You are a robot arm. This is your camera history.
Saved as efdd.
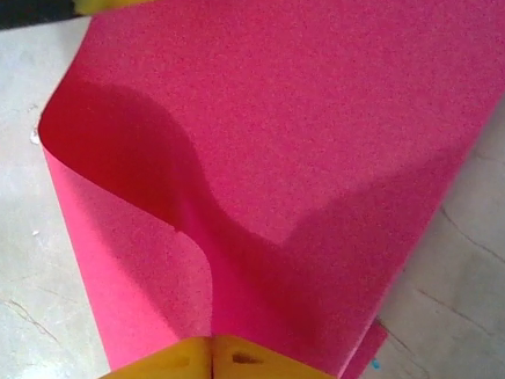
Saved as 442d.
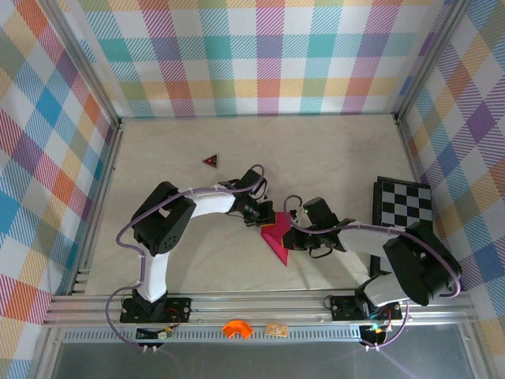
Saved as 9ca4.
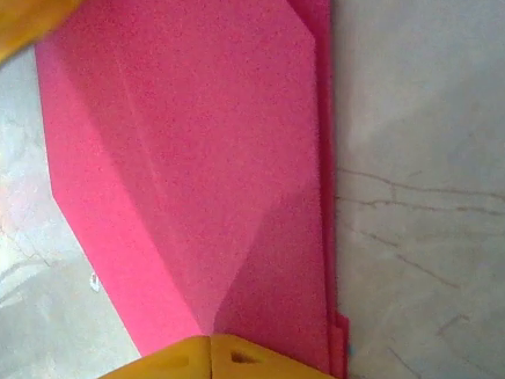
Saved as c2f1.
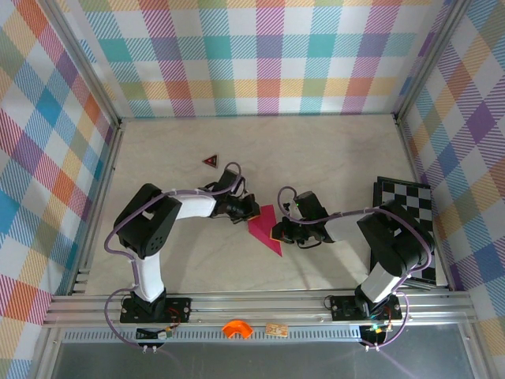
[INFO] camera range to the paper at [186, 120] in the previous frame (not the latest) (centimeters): 8.1
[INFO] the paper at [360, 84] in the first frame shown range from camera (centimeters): 7.8
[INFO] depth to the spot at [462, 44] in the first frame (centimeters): 6.9
